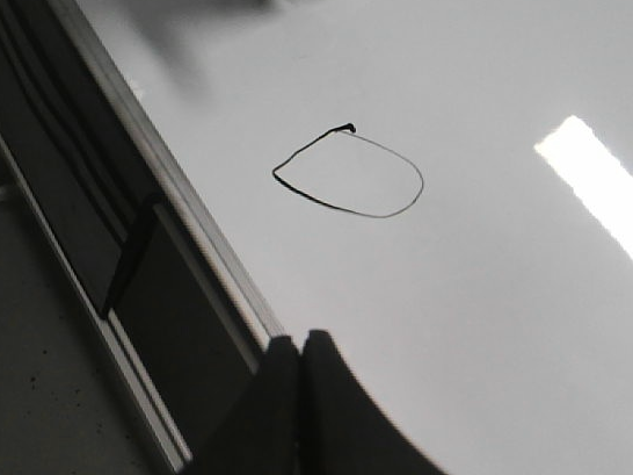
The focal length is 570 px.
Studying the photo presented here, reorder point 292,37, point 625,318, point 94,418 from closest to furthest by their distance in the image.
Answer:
1. point 625,318
2. point 292,37
3. point 94,418

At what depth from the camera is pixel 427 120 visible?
407mm

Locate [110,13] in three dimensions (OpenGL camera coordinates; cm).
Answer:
(-17.1, 18.5, -46.6)

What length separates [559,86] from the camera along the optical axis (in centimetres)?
39.4

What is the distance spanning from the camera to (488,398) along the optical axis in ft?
1.23

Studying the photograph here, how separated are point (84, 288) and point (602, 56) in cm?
68.4

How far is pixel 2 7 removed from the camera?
2.223 ft

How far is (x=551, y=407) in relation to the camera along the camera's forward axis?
367 millimetres

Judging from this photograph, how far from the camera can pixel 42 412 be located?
3.582ft

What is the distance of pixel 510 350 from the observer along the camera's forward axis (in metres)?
0.38

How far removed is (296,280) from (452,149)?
144mm

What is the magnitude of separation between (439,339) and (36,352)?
100.2 cm

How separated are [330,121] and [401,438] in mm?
359

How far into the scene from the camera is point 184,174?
16.97 inches

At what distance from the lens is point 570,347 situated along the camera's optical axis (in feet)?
1.22

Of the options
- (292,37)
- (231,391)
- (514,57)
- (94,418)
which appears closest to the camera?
(514,57)

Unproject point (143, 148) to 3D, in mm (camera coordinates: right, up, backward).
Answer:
(-134, 69, -435)

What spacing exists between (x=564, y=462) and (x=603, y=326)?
8.8 cm

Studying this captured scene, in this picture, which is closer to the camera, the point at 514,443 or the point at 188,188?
the point at 514,443

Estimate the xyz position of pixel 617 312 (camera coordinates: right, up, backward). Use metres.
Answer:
(0.191, -0.048, -0.369)

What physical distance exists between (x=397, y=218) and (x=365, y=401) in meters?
0.32

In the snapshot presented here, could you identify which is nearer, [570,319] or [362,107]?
[570,319]

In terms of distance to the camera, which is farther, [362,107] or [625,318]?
[362,107]
